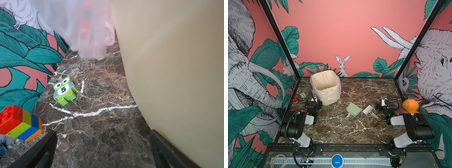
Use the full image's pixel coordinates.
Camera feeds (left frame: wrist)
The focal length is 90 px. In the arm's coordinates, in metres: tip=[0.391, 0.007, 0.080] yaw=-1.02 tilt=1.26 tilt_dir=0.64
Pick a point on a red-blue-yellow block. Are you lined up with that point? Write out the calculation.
Red-blue-yellow block: pixel (17, 123)
Where the gripper would land, going straight down: (114, 150)
Offset right in the picture ≈ -0.155 m
Offset up in the picture ≈ 0.038 m
Picture right, in the arm's axes = (cos(yaw), sin(yaw)) = (cos(-1.02), sin(-1.02)) = (0.523, -0.852)
Picture up, in the arm's axes = (-sin(yaw), cos(yaw)) = (0.852, 0.523)
Move = offset right × picture right + offset up × picture up = -0.155 × (0.523, -0.852) + 0.038 × (0.852, 0.523) = (-0.049, 0.152) m
Target = tip + move = (0.391, 0.007) + (-0.049, 0.152) = (0.342, 0.159) m
Length of the move = √((-0.049)² + 0.152²) = 0.160 m
Lined up (within 0.02 m)? 0.160 ≥ 0.02, so no
